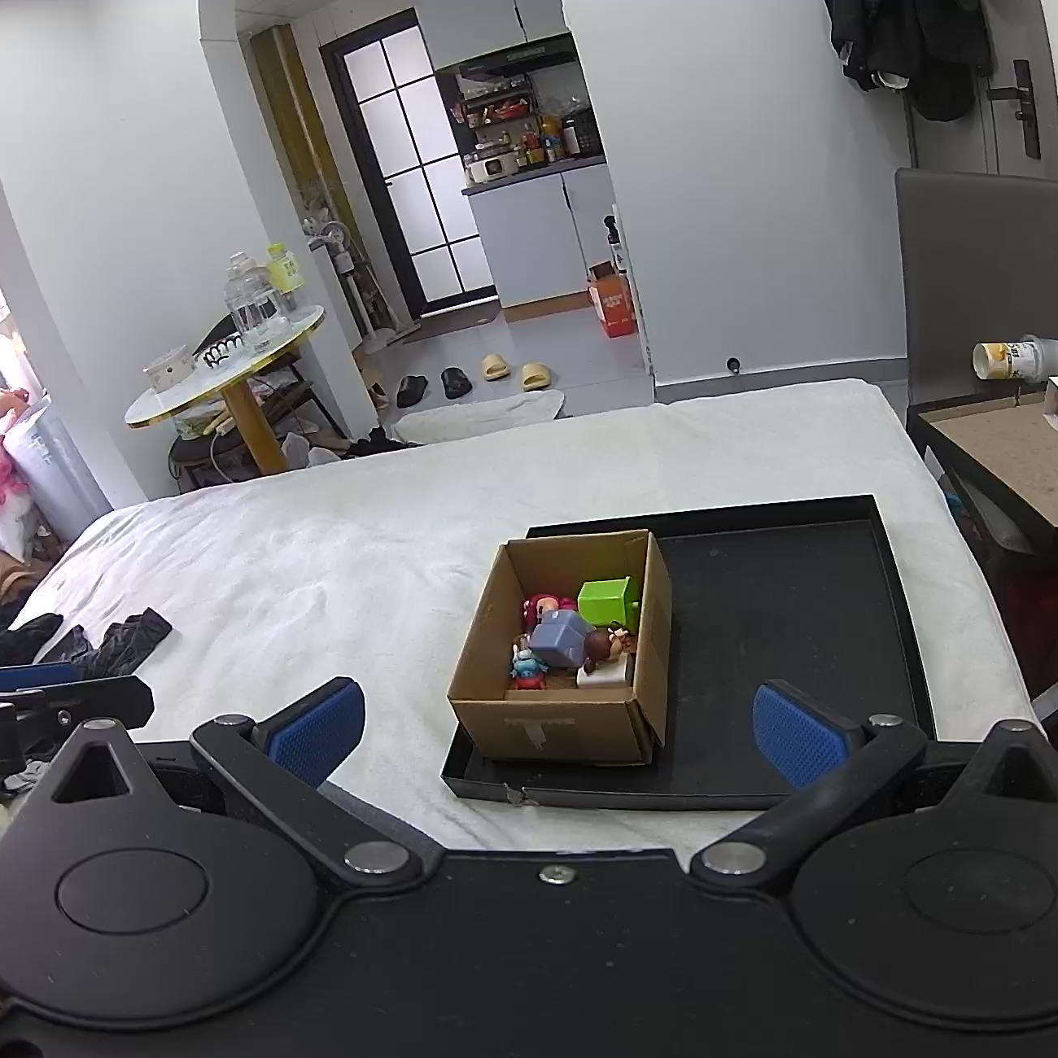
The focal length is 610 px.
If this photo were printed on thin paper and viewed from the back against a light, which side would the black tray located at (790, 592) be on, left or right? left
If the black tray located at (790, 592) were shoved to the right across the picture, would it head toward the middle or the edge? the edge
